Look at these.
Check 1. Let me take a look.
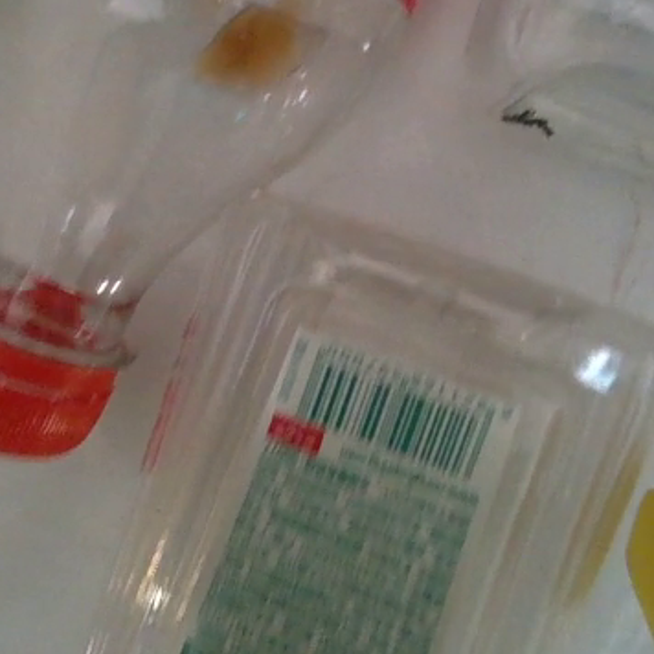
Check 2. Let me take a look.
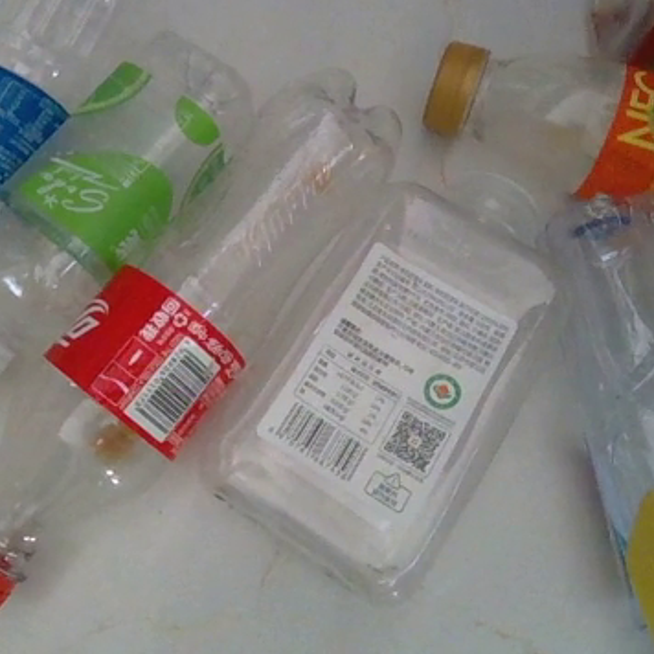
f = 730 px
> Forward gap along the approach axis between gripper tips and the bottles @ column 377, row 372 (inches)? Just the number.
5.7
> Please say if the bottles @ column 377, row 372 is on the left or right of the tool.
right
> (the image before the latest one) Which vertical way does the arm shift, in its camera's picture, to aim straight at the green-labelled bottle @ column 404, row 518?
up
